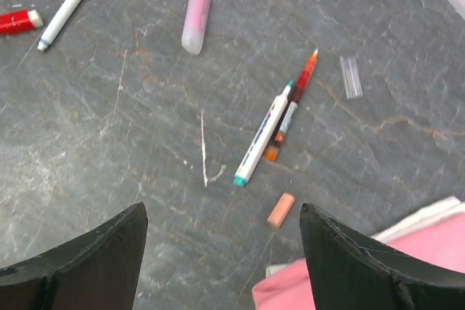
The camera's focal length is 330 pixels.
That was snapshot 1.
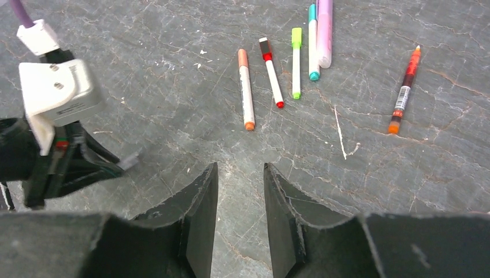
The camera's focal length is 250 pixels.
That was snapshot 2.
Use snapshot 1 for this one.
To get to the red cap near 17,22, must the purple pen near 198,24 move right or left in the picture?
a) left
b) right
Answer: a) left
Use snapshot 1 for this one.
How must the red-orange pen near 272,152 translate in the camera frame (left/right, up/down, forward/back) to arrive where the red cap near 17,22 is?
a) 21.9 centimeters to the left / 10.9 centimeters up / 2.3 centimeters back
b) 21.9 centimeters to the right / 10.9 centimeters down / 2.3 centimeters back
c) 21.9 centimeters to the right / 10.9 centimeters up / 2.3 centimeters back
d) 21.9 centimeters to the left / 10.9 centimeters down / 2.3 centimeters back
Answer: a) 21.9 centimeters to the left / 10.9 centimeters up / 2.3 centimeters back
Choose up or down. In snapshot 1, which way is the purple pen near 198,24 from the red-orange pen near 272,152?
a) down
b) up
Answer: b) up
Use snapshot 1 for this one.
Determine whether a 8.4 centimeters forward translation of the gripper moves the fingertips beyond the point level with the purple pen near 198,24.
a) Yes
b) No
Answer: b) No
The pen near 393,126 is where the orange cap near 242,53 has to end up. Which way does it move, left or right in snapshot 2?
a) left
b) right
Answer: b) right
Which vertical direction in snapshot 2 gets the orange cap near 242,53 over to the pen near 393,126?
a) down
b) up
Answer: a) down
